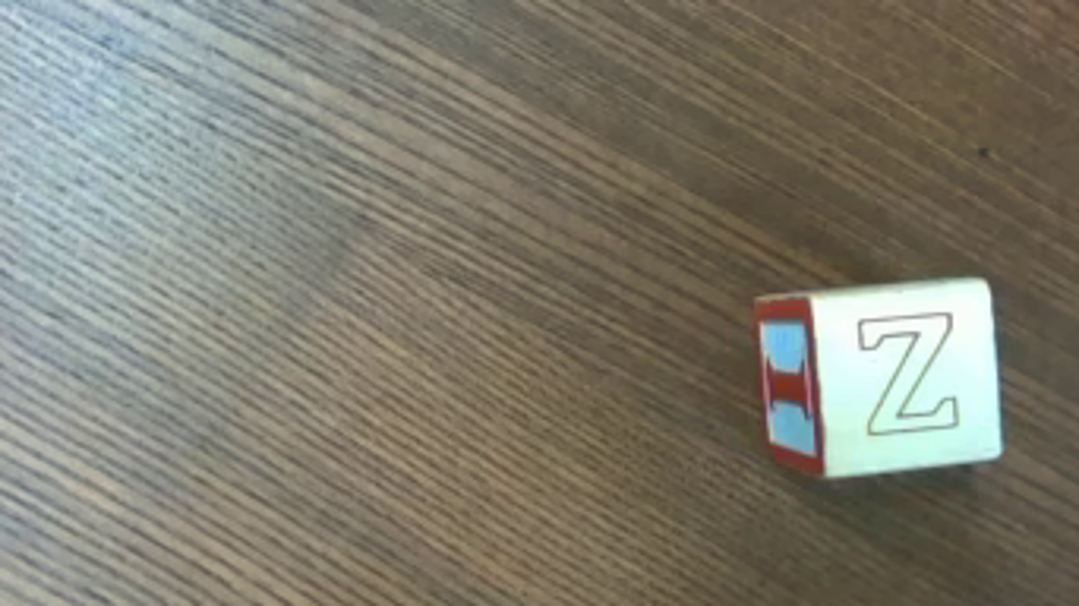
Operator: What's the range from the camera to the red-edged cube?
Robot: 16.3cm
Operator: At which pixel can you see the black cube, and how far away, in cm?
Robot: I can't see the black cube here.
